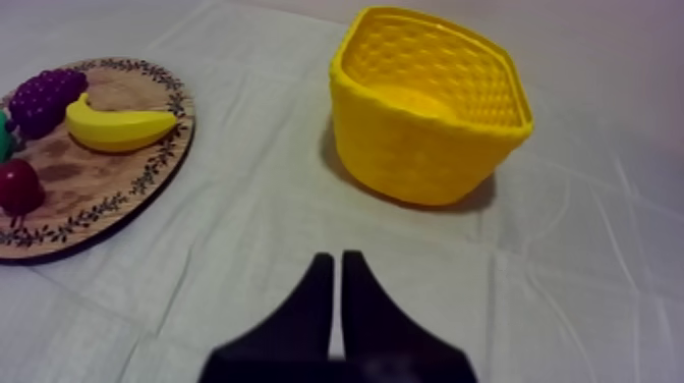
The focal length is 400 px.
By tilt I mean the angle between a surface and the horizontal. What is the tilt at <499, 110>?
80 deg
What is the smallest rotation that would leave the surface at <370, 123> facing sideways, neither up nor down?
9 deg
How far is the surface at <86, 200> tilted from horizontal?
10 deg
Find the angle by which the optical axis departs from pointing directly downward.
43 deg
